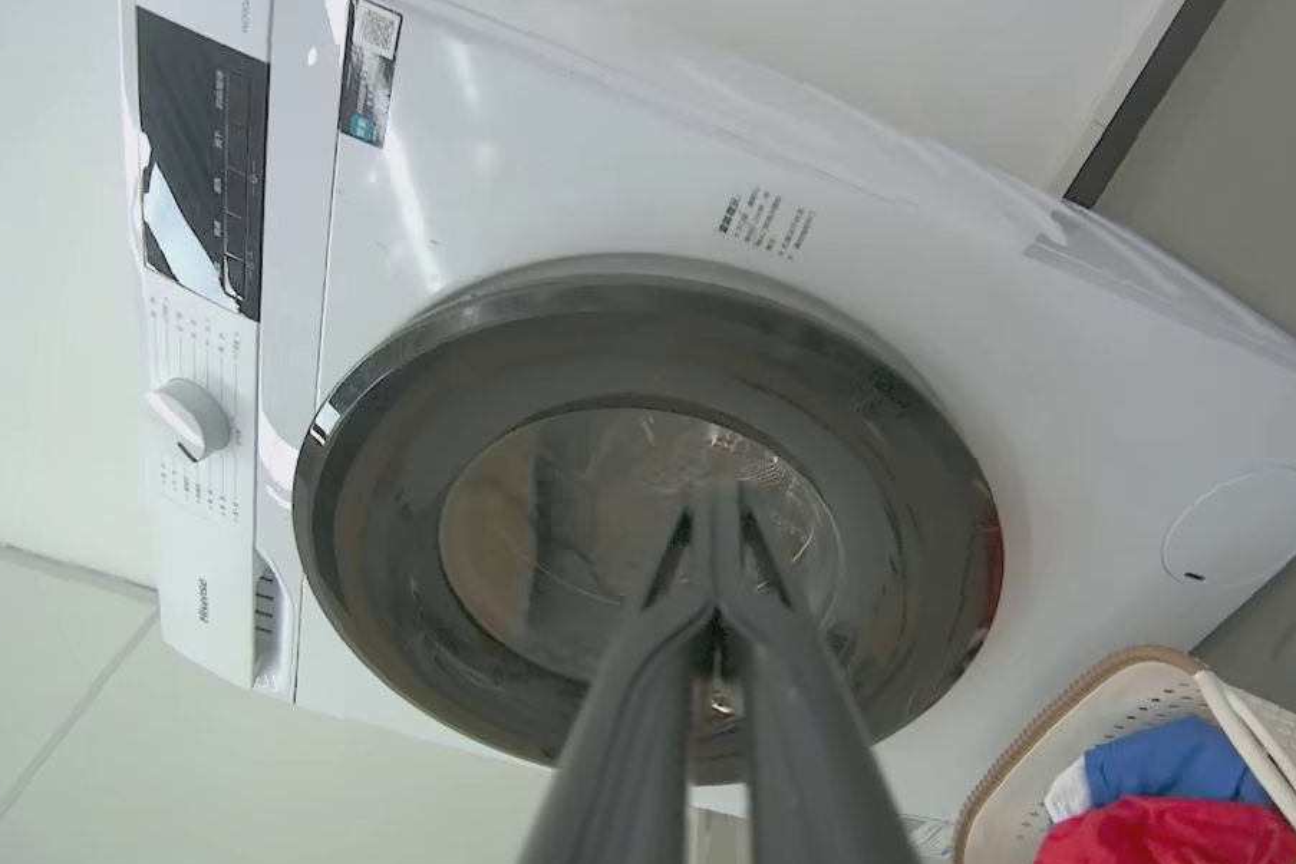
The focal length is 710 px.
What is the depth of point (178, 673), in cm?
125.6
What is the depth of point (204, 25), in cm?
34.5
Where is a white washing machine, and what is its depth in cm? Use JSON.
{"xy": [561, 277], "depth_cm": 36.7}
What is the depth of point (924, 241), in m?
0.39
